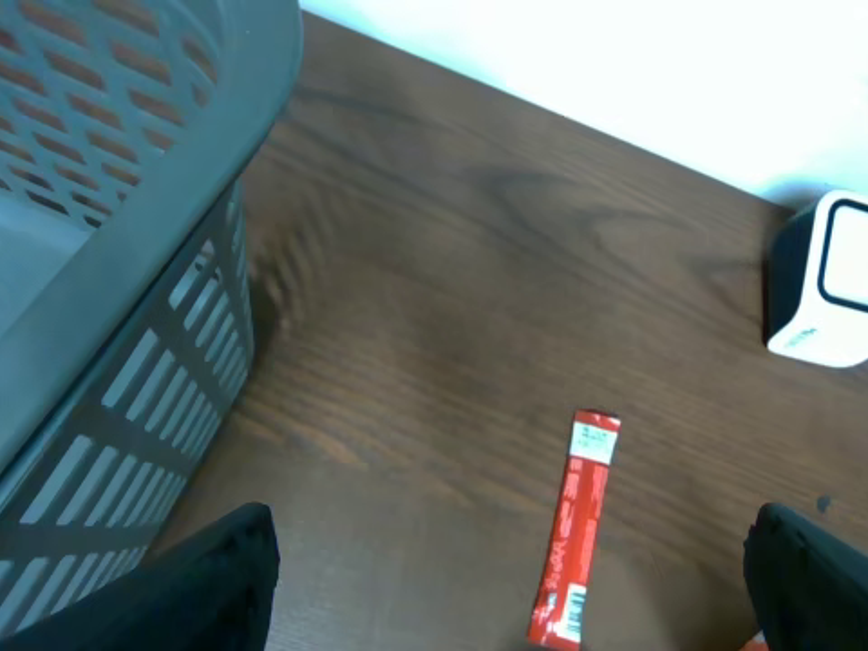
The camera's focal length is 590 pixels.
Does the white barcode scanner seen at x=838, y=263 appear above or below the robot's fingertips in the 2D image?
above

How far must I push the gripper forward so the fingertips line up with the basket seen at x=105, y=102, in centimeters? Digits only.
19.4

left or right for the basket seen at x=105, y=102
left

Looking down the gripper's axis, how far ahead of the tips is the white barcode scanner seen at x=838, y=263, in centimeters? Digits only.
35.9

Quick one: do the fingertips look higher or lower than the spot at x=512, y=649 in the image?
higher

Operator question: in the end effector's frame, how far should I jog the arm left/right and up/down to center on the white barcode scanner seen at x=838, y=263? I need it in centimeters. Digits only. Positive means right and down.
25.3, 8.4

